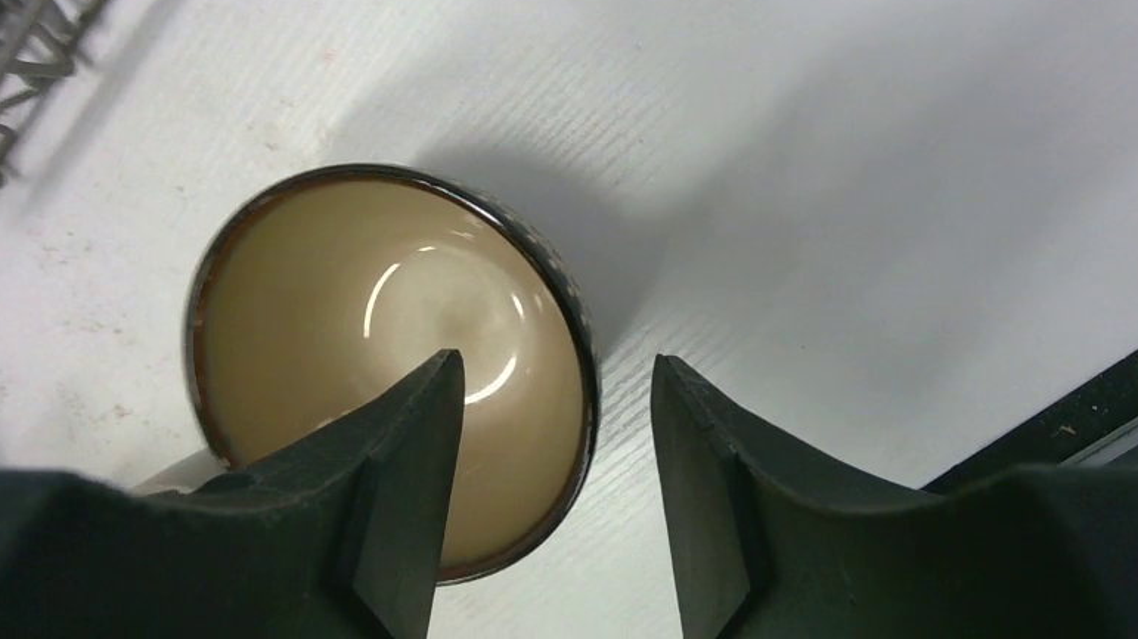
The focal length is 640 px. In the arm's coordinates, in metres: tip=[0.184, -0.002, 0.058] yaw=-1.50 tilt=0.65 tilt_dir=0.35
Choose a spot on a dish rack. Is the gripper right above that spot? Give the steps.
Dish rack: at (22, 0)
Where the gripper would land: (595, 296)
Gap right in the picture ~ -0.201 m
Gap up in the picture ~ 0.094 m
Picture right, in the arm's axes = (cos(yaw), sin(yaw)) = (cos(-1.50), sin(-1.50)) = (0.071, -0.997)
Picture up, in the arm's axes = (-sin(yaw), cos(yaw)) = (0.997, 0.071)
Move = gap right * picture right + gap up * picture up = -0.201 * (0.071, -0.997) + 0.094 * (0.997, 0.071) = (0.079, 0.207) m
Target = tip + move = (0.184, -0.002) + (0.079, 0.207) = (0.263, 0.205) m
Length of the move = sqrt(0.079**2 + 0.207**2) = 0.222 m
Lined up (within 0.02 m)? 0.222 >= 0.02, so no
